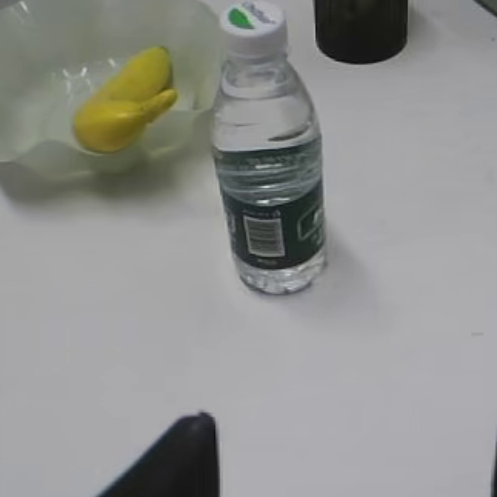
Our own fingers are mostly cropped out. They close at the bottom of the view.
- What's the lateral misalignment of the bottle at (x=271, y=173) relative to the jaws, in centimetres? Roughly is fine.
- For the bottle at (x=271, y=173): 4 cm to the left.
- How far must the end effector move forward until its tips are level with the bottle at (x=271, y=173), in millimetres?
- That'd be 282 mm.
